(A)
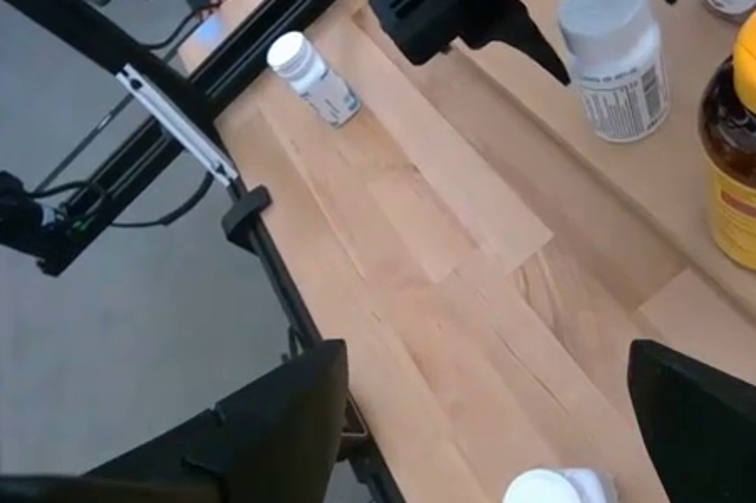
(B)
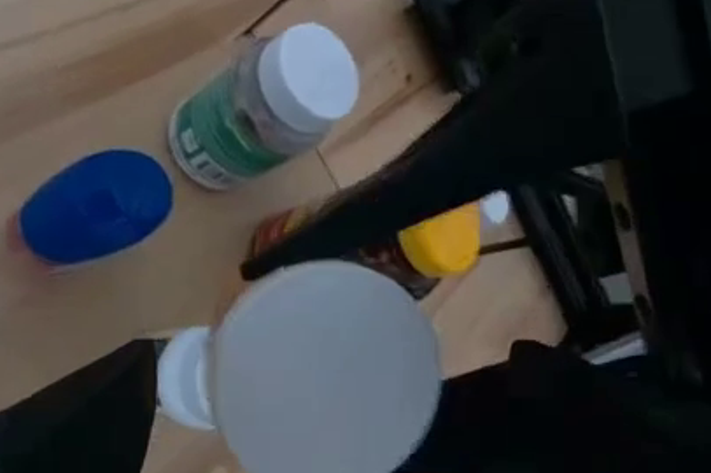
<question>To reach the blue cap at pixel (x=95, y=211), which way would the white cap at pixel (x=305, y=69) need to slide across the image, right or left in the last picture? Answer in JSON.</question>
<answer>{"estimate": "left"}</answer>
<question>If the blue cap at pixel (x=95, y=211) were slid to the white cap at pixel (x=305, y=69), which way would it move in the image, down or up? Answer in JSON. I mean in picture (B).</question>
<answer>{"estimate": "up"}</answer>
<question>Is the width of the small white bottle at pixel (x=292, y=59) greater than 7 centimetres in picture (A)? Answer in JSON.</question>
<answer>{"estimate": false}</answer>
